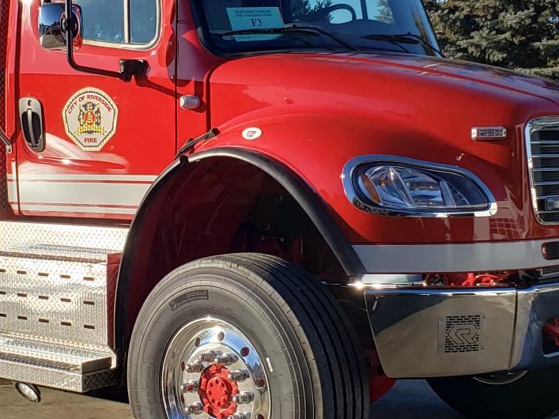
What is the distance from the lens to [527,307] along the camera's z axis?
4.36 m

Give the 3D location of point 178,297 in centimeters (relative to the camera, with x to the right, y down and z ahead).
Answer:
(-40, 35, 456)

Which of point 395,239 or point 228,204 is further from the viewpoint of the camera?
point 228,204

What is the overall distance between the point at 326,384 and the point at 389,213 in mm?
662

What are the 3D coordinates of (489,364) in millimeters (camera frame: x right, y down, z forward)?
(772, 570, 4331)

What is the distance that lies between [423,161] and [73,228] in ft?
6.19

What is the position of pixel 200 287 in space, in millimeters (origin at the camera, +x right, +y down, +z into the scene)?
(-310, 302, 4495)

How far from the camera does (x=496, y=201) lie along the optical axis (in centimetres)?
436

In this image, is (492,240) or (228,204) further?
(228,204)

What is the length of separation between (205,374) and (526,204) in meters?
1.41

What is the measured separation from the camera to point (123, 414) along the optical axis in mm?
6443

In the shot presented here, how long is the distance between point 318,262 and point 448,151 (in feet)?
3.46

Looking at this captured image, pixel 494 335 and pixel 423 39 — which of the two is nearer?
pixel 494 335

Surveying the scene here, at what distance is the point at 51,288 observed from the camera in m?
5.19

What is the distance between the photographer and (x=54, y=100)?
18.2 ft

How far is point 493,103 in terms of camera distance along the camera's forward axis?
4449mm

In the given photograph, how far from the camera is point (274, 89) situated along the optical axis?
4731 millimetres

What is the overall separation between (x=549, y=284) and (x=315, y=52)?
1441 millimetres

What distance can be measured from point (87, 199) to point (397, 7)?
6.16ft

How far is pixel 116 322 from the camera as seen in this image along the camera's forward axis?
196 inches

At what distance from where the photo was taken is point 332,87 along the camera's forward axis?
4.62 metres
